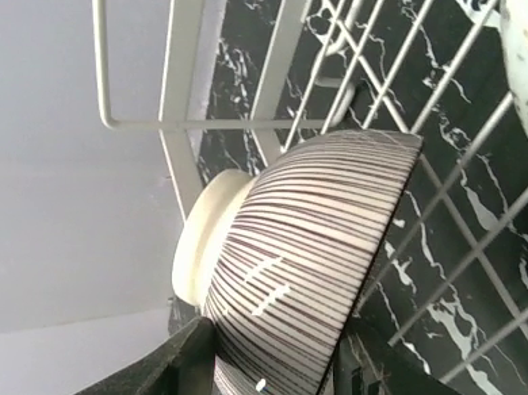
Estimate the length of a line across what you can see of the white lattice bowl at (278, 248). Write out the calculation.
Real span ≈ 7.6 cm
Edges: (219, 388), (324, 135)
Span in pixels = sqrt((324 - 219)^2 + (388 - 135)^2) = 274 px
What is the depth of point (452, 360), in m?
0.26
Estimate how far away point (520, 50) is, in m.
0.09
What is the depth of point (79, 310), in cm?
90.1
